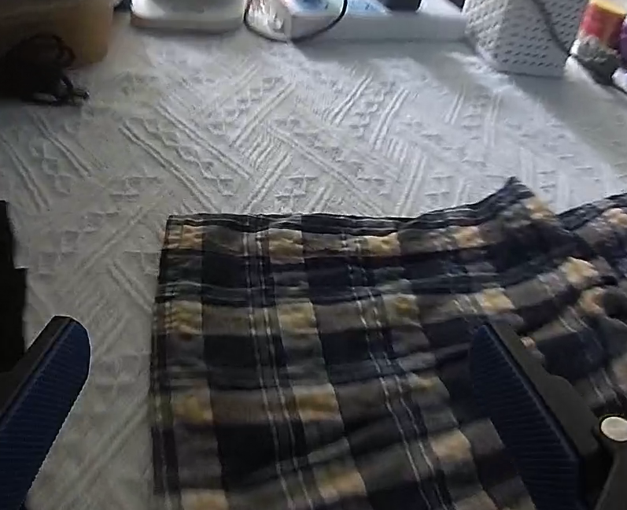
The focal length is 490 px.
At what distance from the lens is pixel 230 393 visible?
18.2 centimetres

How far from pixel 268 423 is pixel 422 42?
35.5 centimetres

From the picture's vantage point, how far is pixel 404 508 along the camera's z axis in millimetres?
153

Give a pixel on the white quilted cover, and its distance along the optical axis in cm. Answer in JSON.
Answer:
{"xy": [285, 134], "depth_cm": 29.0}

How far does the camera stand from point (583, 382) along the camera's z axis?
18.9 centimetres

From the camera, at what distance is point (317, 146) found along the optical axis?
11.34 inches

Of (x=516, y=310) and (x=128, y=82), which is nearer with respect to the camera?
(x=516, y=310)

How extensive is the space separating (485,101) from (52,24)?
0.335 m

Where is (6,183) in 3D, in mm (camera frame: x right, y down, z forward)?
(-170, -35, 228)

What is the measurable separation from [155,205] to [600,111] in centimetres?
38.4

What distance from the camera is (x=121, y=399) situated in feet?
0.587

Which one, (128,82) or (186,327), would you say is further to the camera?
(128,82)

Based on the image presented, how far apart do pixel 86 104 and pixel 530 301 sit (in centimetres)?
28.6

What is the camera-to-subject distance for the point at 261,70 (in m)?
0.333

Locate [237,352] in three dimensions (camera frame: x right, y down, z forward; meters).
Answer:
(-0.030, 0.040, 0.192)

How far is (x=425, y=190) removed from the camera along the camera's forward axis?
27.9 centimetres

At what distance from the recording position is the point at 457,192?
282 millimetres

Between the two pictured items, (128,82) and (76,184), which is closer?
(76,184)
